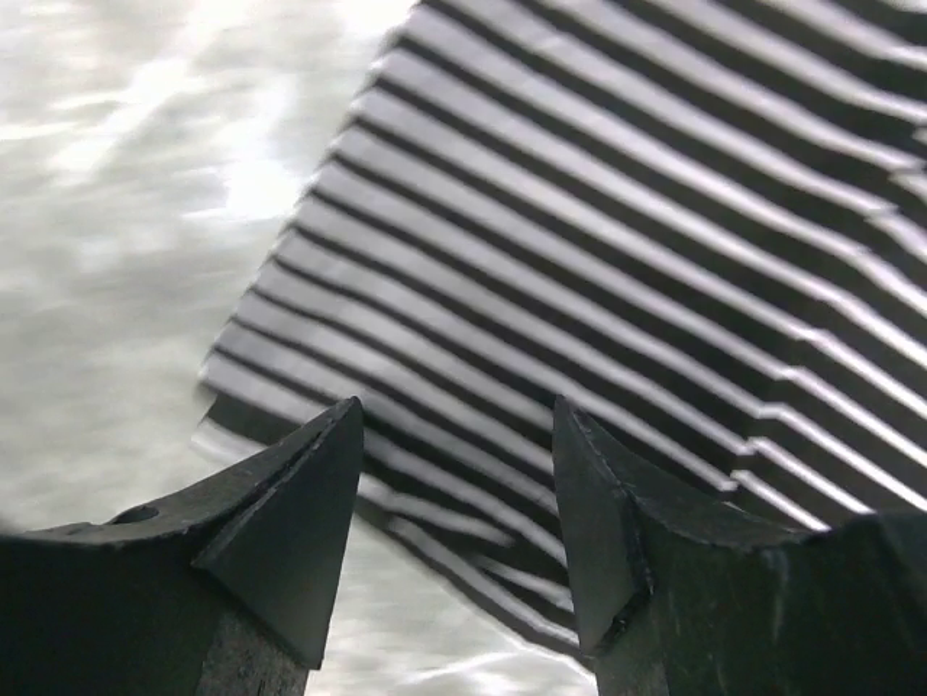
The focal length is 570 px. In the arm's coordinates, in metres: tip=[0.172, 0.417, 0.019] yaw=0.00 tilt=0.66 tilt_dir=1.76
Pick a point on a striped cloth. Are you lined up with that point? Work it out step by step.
Striped cloth: at (642, 209)
Where the gripper would land if lowered vertically: (459, 408)
Gap right in the image ≈ 0.045 m
Gap up in the image ≈ 0.053 m
Image right, in the arm's axes = (cos(yaw), sin(yaw)) = (cos(0.00), sin(0.00)) = (1.000, 0.000)
Image up, in the arm's axes = (-sin(yaw), cos(yaw)) = (0.000, 1.000)
Move = gap right × image right + gap up × image up = 0.045 × (1.000, 0.000) + 0.053 × (0.000, 1.000) = (0.045, 0.053) m
Target = tip + move = (0.172, 0.417) + (0.045, 0.053) = (0.217, 0.470) m
Length of the move = √(0.045² + 0.053²) = 0.070 m
Lined up (within 0.02 m)? 0.070 ≥ 0.02, so no
